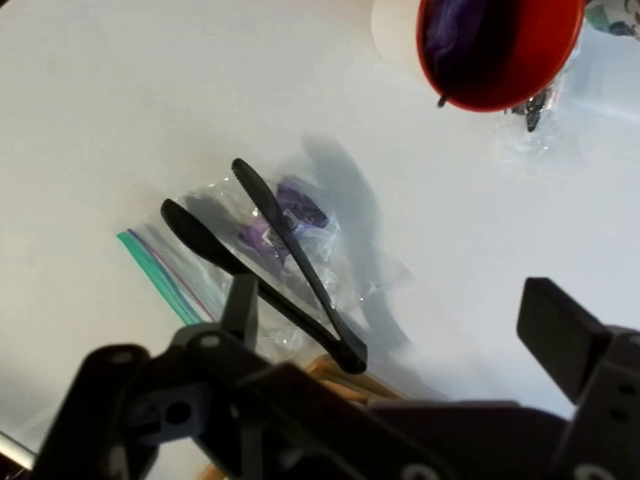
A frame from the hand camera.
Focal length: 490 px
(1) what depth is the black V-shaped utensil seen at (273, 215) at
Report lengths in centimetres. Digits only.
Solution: 34.5
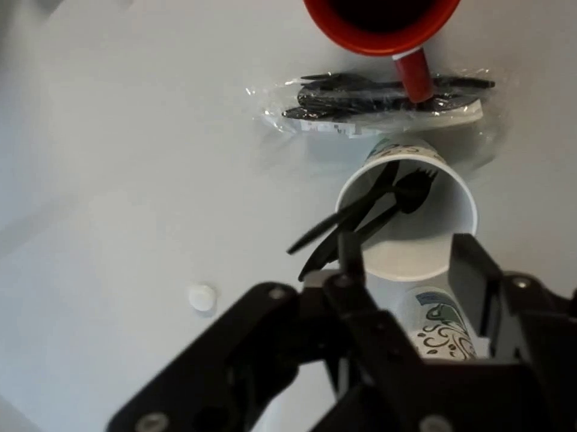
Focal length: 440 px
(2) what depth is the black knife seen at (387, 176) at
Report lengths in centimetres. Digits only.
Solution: 33.1
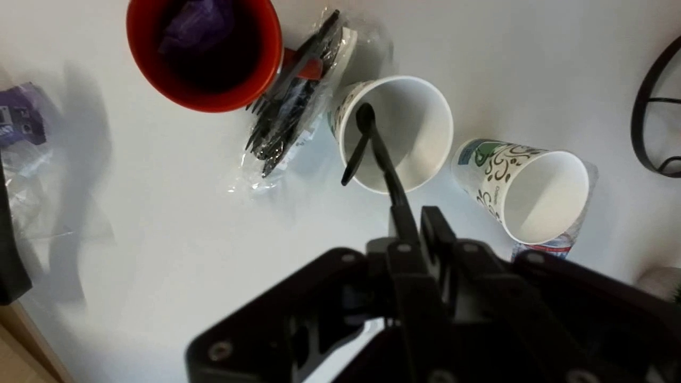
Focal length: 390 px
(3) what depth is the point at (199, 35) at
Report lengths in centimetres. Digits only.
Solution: 26.6
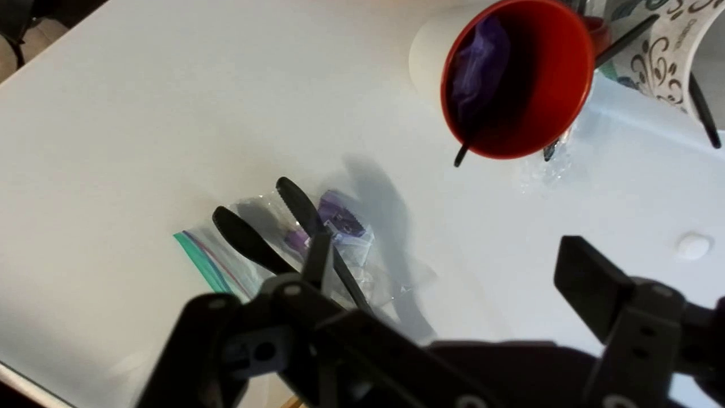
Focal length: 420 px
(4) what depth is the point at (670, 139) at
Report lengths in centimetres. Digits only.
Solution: 38.5
